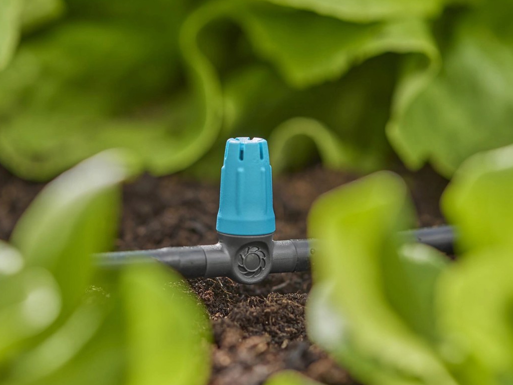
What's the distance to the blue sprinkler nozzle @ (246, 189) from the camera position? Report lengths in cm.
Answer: 38.9 cm
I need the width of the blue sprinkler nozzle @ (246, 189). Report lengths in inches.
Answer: 0.5 in
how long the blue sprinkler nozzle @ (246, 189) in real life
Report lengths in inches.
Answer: 1.0 in
